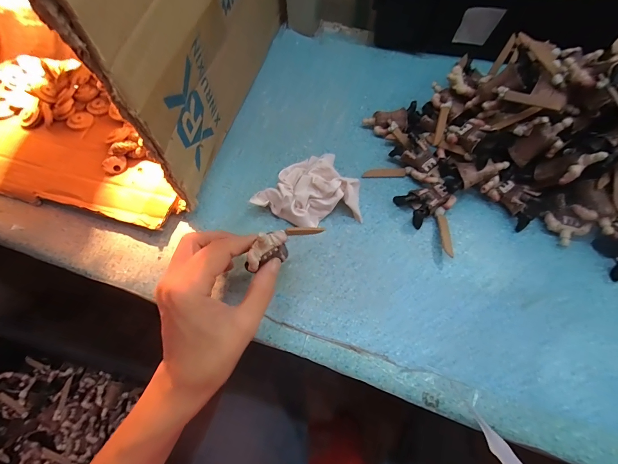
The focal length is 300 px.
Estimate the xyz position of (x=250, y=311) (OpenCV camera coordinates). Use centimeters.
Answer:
(-4.0, 5.4, 20.7)

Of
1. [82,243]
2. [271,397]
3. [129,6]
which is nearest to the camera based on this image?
[129,6]

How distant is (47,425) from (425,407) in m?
0.555

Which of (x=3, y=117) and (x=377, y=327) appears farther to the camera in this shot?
(x=3, y=117)

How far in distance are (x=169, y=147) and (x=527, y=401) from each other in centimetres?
33.4

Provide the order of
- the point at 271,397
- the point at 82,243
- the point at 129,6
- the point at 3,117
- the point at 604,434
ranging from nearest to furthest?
the point at 129,6 < the point at 604,434 < the point at 82,243 < the point at 3,117 < the point at 271,397

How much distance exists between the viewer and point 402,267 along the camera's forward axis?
10.96 inches

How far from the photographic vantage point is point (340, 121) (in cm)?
35.7

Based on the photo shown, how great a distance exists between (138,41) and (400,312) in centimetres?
26.9

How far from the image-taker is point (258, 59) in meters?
0.386

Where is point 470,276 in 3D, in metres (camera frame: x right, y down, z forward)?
(0.144, 0.039, 0.272)

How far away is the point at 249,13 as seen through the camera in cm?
33.0

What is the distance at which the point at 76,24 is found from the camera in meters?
0.141

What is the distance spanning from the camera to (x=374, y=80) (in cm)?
38.6

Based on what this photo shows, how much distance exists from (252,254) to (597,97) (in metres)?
0.315

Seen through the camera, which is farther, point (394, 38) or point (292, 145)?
point (394, 38)

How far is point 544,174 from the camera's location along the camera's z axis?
277 mm

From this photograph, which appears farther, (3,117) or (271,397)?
(271,397)

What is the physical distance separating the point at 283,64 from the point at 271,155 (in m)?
0.149

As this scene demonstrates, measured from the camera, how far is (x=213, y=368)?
19.5 centimetres

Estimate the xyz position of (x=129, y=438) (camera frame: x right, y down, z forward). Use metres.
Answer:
(-0.124, 0.143, 0.211)

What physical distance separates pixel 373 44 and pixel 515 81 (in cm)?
21.7

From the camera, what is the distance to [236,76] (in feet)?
1.117
